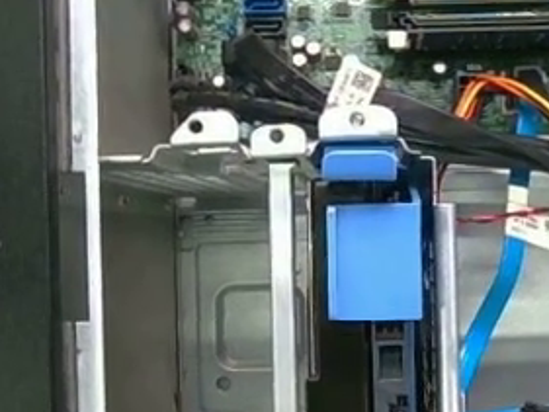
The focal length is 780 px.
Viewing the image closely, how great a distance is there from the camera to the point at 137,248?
0.275m

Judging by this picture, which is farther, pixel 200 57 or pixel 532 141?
pixel 200 57

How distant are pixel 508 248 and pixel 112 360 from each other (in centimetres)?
13.2

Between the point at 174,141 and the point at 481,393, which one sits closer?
the point at 174,141

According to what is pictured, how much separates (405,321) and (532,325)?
0.546 ft

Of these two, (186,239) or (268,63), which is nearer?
(268,63)

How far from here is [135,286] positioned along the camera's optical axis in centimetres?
26.9

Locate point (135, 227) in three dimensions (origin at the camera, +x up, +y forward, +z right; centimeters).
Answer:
(-0.8, 27.2, -4.7)

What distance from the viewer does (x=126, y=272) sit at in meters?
0.259

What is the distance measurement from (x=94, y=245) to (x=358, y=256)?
0.057m

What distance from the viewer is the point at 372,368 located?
0.176 meters

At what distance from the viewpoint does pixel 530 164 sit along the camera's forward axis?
0.258 m

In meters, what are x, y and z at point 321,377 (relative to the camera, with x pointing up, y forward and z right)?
(-0.040, 0.177, 0.011)

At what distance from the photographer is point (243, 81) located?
0.284m

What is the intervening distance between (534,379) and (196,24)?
203 millimetres

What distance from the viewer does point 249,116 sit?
27.4cm

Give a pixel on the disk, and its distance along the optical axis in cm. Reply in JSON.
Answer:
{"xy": [376, 346], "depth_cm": 17.6}

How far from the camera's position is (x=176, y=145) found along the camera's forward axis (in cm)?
17.8
